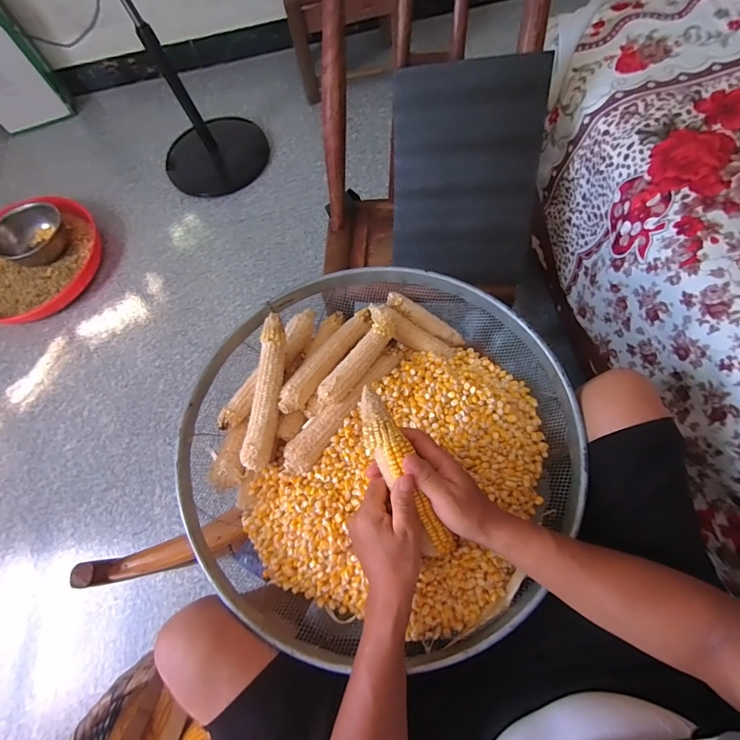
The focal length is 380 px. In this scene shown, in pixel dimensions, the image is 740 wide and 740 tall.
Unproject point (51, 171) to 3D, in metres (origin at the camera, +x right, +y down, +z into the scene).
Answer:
(-1.217, -0.750, 1.496)

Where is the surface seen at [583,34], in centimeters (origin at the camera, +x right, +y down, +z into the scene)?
(36.3, -56.8, 68.8)

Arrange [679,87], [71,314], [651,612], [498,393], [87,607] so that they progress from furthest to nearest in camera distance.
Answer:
1. [71,314]
2. [87,607]
3. [679,87]
4. [498,393]
5. [651,612]

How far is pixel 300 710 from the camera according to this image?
35.5 centimetres

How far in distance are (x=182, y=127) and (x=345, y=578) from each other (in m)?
1.692

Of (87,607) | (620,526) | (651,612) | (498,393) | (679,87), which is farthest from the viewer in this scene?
(87,607)

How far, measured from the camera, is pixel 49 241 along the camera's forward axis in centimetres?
123.7

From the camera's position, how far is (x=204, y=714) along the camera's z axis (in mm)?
348

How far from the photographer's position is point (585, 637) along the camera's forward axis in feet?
1.284

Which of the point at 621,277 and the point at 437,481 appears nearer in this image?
the point at 437,481

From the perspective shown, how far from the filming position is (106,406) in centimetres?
104.7

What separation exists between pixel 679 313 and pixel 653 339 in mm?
72

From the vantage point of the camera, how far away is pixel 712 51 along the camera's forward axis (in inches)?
24.81

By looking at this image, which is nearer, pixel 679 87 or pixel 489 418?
pixel 489 418

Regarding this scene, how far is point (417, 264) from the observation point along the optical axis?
2.473 feet

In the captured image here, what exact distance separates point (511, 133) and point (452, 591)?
0.693 m

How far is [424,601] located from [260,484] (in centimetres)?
25.1

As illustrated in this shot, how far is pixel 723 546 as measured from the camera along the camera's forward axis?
1.663 feet

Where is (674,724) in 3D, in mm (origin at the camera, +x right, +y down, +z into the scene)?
(261, 305, 306)

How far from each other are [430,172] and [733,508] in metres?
0.695

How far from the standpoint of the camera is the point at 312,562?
455 millimetres

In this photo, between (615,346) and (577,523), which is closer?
(577,523)

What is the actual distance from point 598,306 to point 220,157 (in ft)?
4.210
